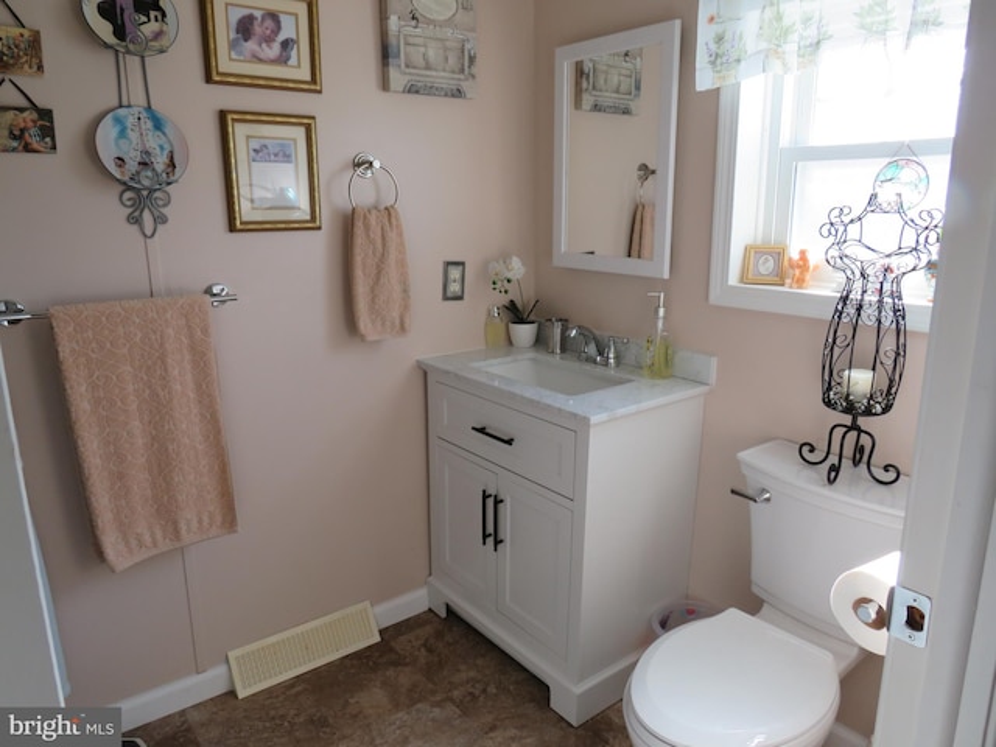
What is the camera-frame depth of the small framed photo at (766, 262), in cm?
195.0
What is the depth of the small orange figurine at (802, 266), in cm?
189.3
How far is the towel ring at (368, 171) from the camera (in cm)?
214.3
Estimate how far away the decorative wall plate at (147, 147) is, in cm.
176.2
